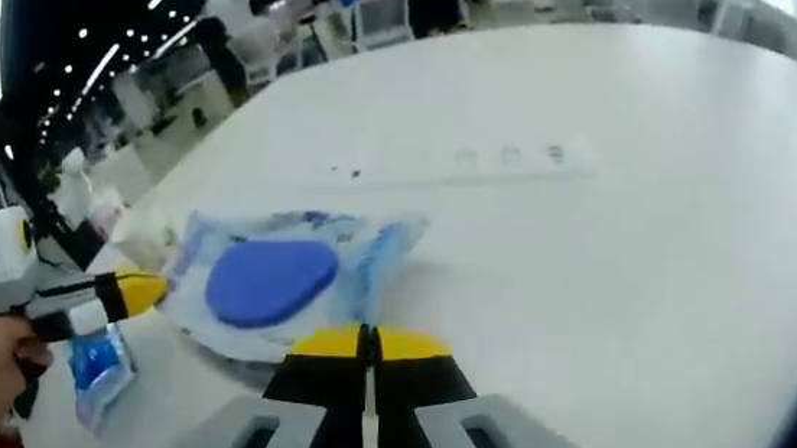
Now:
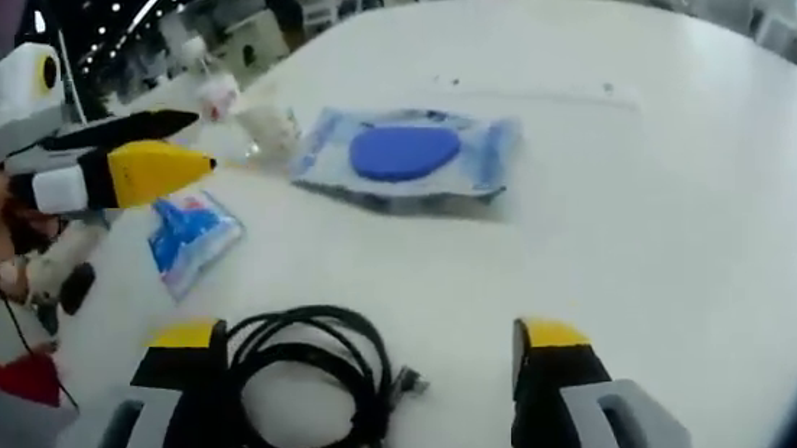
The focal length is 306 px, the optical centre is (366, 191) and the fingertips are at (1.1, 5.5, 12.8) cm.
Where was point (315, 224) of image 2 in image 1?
[181, 375]
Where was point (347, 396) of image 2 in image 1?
out of view
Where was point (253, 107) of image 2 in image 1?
[124, 232]
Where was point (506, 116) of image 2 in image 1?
[407, 212]
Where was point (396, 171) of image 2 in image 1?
[251, 314]
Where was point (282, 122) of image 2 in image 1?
[155, 243]
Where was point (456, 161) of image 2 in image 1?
[327, 294]
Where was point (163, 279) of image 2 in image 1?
[81, 414]
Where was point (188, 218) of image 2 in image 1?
[95, 351]
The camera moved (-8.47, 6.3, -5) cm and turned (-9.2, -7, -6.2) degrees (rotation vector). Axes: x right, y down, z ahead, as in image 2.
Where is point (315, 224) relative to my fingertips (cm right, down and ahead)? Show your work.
Match in image 1: (181, 375)
Lens distortion: too large to triangulate
Depth by eye ≈ 25.7 cm
Right of the camera ≈ -4.4 cm
Down from the camera ≈ 2.9 cm
Offset = (right, down, depth) - fingertips = (-4.4, 2.9, 25.7) - (1.1, 5.5, 12.8) = (-5.5, -2.6, 12.9) cm
If I closed now, would that point be between the fingertips? no
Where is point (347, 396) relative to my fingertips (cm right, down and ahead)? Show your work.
Match in image 1: out of view, so can't triangulate
Depth by eye ≈ 14.6 cm
Right of the camera ≈ -1.1 cm
Down from the camera ≈ 11.7 cm
Offset = (right, down, depth) - fingertips = (-1.1, 11.7, 14.6) - (1.1, 5.5, 12.8) = (-2.2, 6.2, 1.8) cm
If I closed now, would that point be between the fingertips? no
